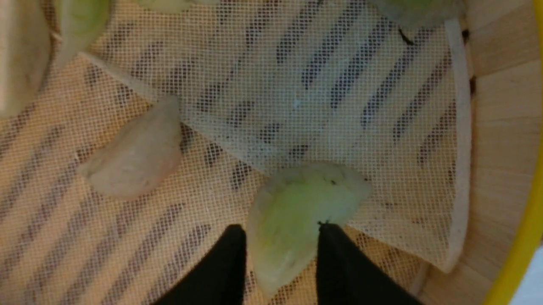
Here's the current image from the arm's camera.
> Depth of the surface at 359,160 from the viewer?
around 15 cm
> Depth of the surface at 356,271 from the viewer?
around 9 cm
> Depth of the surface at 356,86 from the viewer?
around 15 cm
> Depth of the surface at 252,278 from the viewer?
around 16 cm
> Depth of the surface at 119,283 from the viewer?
around 16 cm
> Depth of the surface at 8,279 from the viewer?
around 15 cm
